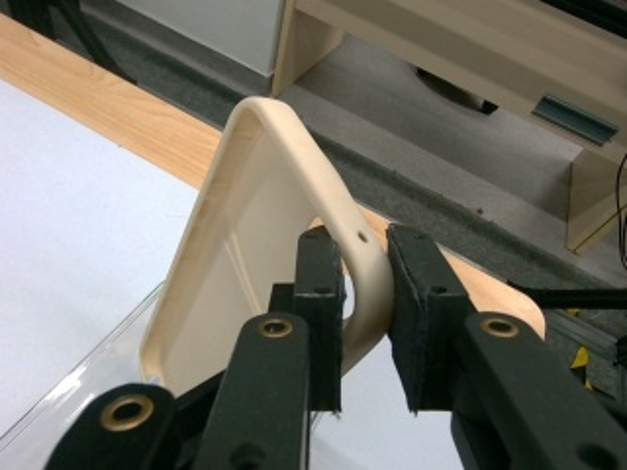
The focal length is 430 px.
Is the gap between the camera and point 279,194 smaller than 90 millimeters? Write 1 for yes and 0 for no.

0

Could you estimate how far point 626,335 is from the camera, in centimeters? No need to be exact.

Depth: 121 centimeters.

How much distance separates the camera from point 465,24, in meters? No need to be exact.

1.12 meters.

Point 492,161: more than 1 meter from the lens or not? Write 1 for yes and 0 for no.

1

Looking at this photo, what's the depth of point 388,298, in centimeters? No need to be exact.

I'd estimate 9 centimeters.

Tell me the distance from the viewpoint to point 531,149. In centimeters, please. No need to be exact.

It's 175 centimeters away.

